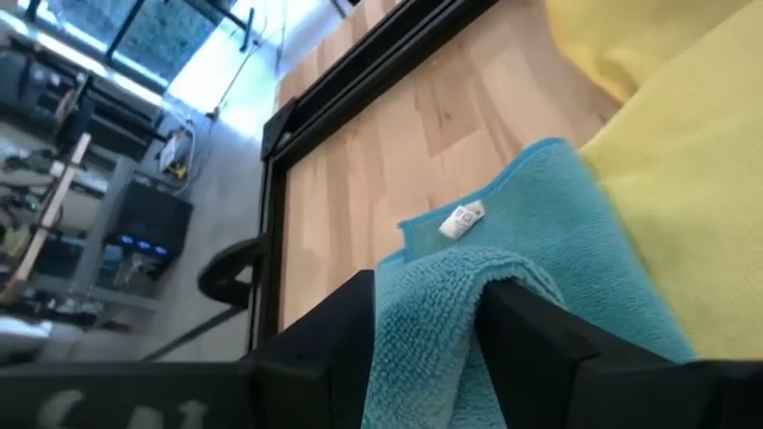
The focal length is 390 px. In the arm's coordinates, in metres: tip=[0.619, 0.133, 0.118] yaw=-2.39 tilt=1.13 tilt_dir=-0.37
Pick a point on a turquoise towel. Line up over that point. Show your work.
Turquoise towel: pixel (430, 316)
Where the gripper would land: (420, 285)
Error right in the picture ≈ 0.007 m
Error up in the picture ≈ -0.013 m
Picture right, in the arm's axes = (cos(yaw), sin(yaw)) = (cos(-2.39), sin(-2.39)) = (-0.731, -0.683)
Picture up, in the arm's axes = (-sin(yaw), cos(yaw)) = (0.683, -0.731)
Move = error right × picture right + error up × picture up = 0.007 × (-0.731, -0.683) + (-0.013) × (0.683, -0.731) = (-0.014, 0.005) m
New position = tip + move = (0.619, 0.133) + (-0.014, 0.005) = (0.605, 0.138) m
Distance to move = √((-0.014)² + 0.005²) = 0.015 m
Lined up already (within 0.02 m)? 0.015 < 0.02, so yes
